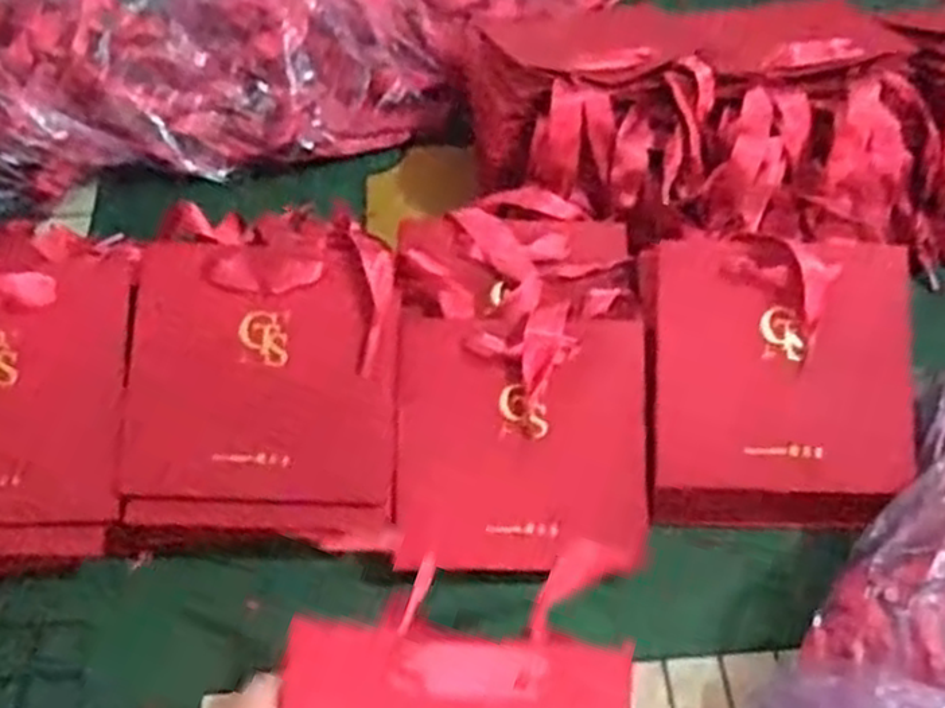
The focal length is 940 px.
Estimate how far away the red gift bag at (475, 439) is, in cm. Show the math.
Opposite edges: (463, 323), (463, 571)
Physical size ≈ 13.8 cm
Size in pixels = 571 - 323 = 248 px
Distance from the camera = focal length * physical size / size in pixels = 940 * 13.8 / 248 = 52.3 cm
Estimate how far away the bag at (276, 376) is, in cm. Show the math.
Opposite edges: (289, 211), (289, 536)
Physical size ≈ 18.3 cm
Size in pixels = 536 - 211 = 325 px
Distance from the camera = focal length * physical size / size in pixels = 940 * 18.3 / 325 = 52.9 cm
